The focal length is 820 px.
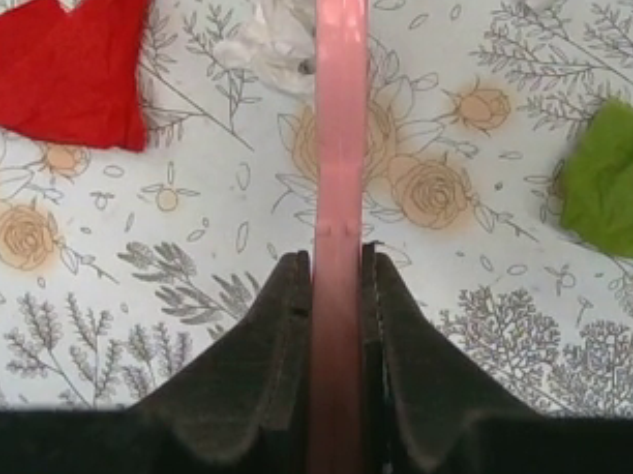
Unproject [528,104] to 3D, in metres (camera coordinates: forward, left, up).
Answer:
(0.313, -0.083, 0.052)

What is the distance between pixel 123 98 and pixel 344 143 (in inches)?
7.69

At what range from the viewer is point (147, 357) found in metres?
0.346

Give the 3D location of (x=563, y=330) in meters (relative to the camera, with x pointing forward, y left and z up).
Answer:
(0.322, -0.098, -0.036)

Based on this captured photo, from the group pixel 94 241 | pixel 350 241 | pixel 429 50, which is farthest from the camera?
pixel 94 241

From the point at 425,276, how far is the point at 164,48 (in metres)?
0.141

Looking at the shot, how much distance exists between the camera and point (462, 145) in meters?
0.319

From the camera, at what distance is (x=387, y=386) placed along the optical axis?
0.087 meters

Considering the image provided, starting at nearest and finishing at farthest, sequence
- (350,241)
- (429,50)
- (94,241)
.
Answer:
1. (350,241)
2. (429,50)
3. (94,241)

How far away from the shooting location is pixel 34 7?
333mm

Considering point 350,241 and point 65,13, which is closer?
point 350,241

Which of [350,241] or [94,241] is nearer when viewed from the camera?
[350,241]

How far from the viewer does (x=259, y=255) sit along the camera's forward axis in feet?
1.098

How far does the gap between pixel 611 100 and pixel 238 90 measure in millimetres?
147

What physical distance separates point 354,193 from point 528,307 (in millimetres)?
191

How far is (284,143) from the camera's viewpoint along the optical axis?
32.8 cm

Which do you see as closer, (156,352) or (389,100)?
(389,100)

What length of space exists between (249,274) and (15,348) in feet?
0.350

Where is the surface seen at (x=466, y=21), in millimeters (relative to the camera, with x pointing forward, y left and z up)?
(313, -59, 85)

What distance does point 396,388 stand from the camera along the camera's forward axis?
0.281 feet

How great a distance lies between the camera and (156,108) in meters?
0.333

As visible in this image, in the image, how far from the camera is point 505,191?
31.8 cm

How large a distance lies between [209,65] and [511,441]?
1.014 feet
